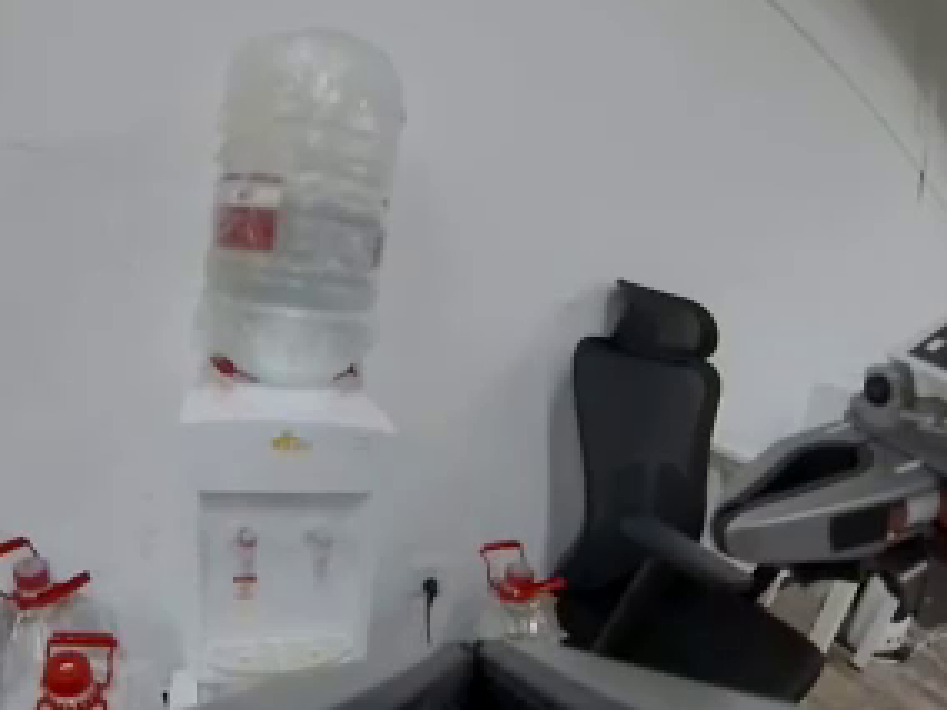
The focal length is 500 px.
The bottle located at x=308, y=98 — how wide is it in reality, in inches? approx. 9.0 inches
